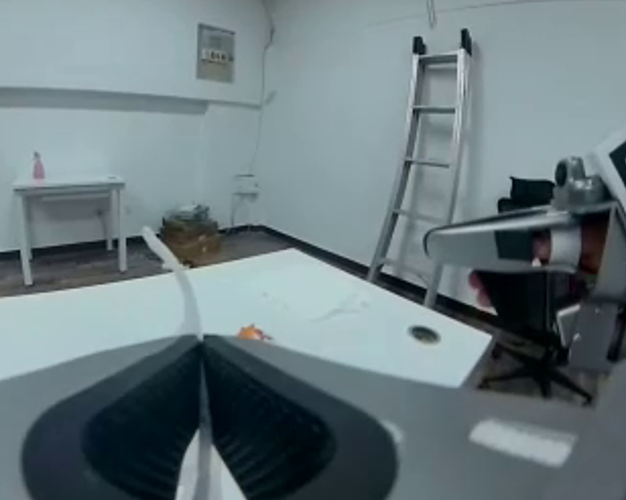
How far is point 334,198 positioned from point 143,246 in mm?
1600

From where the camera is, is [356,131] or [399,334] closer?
[399,334]

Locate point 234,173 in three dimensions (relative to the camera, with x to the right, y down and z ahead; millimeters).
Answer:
(-697, -699, 2716)

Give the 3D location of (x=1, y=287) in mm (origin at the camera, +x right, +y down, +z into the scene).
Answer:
(-1806, 334, 1236)

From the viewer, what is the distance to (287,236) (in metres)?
2.885

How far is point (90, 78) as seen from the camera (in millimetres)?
1479

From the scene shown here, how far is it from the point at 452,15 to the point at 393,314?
1.973 meters

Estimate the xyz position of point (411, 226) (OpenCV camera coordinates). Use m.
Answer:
(0.673, -0.146, 2.194)

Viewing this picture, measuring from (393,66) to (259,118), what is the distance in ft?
4.331

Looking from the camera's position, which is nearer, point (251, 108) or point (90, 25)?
point (90, 25)

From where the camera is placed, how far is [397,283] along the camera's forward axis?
2343 mm

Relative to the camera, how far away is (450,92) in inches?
71.73

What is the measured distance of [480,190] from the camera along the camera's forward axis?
6.156ft

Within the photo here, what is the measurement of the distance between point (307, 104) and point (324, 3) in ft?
2.807

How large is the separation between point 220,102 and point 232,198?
35.49 inches

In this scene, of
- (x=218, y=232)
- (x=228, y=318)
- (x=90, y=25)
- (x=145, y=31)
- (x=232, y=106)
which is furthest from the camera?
(x=218, y=232)

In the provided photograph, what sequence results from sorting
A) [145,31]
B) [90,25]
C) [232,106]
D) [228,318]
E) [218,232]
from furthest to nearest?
[218,232], [232,106], [145,31], [90,25], [228,318]

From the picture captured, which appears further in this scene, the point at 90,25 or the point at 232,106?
the point at 232,106

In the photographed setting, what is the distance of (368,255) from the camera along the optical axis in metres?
2.435

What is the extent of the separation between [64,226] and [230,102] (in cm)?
176.5

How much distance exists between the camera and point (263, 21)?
2.368 m

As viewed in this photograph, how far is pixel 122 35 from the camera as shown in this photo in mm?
1529

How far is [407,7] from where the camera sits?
176.7cm
